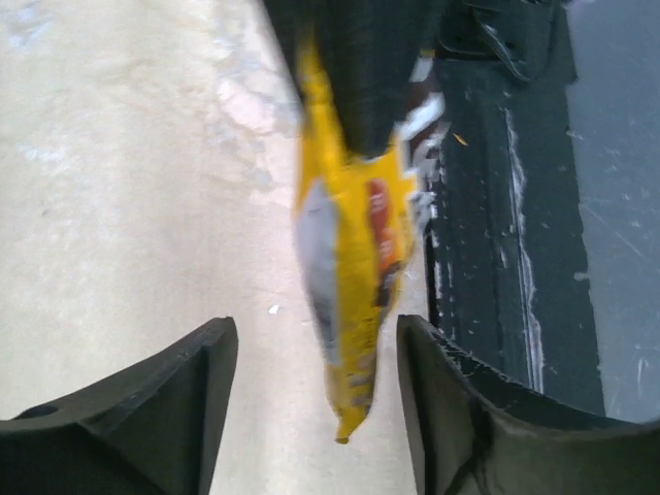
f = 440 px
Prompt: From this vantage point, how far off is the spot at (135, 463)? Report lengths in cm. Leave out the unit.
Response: 7.4

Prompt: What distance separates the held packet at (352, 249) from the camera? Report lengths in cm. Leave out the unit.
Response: 9.1

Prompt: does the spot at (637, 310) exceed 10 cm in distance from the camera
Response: Yes.

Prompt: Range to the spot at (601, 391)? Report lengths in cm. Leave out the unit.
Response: 28.2

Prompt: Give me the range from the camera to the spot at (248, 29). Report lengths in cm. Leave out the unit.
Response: 29.5

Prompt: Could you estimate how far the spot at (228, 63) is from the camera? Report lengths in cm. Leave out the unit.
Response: 28.8

